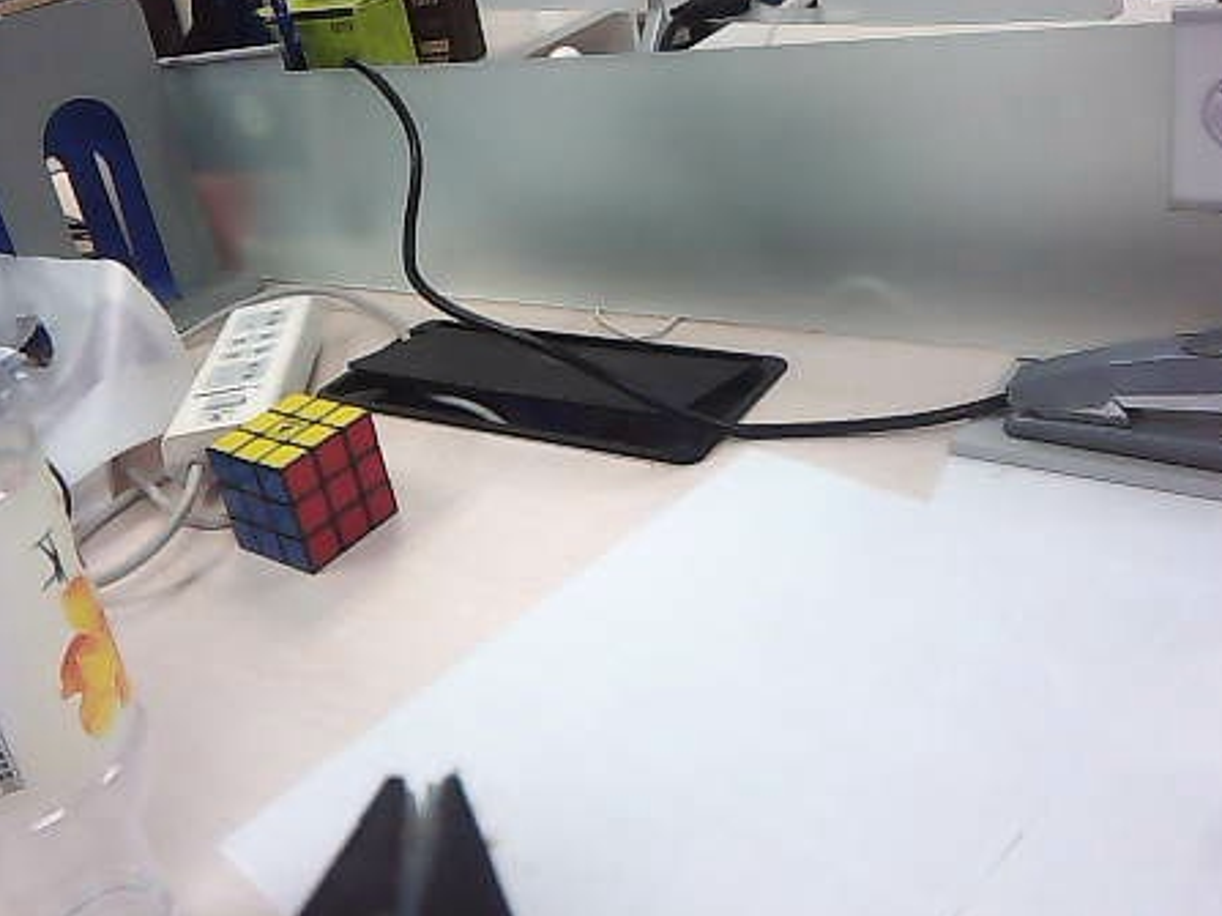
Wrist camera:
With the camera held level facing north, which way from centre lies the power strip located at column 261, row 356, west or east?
west
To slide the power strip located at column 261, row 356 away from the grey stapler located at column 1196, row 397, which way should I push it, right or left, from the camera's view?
left
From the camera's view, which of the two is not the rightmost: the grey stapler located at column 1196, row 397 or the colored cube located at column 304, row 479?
the colored cube
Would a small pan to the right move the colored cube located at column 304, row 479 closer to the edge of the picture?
yes
